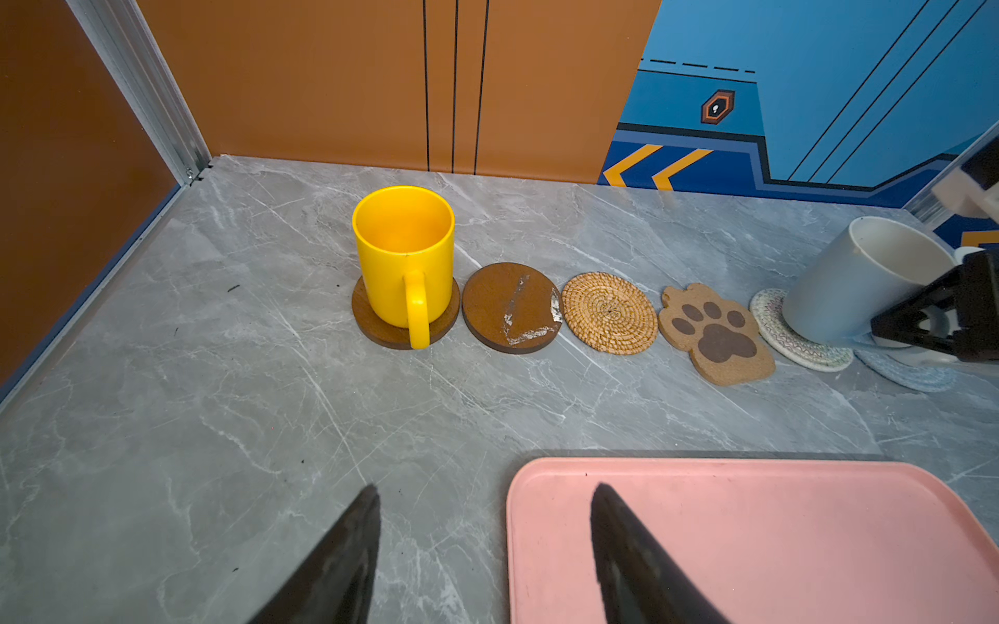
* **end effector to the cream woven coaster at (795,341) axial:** 261 mm
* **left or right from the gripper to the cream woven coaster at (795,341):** Right
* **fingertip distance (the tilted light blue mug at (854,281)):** 401 mm
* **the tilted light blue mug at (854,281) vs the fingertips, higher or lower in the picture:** Higher
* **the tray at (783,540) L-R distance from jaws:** 229 mm to the right
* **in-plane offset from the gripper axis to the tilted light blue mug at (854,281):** 332 mm to the right, 35 mm down
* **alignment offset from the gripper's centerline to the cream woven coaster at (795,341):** 342 mm to the right, 117 mm down
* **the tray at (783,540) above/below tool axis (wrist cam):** 182 mm down
